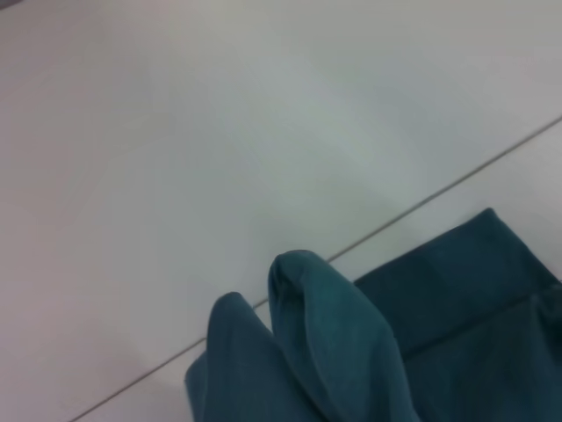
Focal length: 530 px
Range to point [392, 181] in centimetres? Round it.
About 50 cm.
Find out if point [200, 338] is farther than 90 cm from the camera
Nope
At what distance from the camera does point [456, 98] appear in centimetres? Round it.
54 cm from the camera.
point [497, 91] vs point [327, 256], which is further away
That would be point [497, 91].
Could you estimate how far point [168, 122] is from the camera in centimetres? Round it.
Estimated at 57 cm.
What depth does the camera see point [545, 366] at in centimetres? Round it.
39 cm.
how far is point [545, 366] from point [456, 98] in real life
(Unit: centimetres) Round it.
It comes to 27 cm.
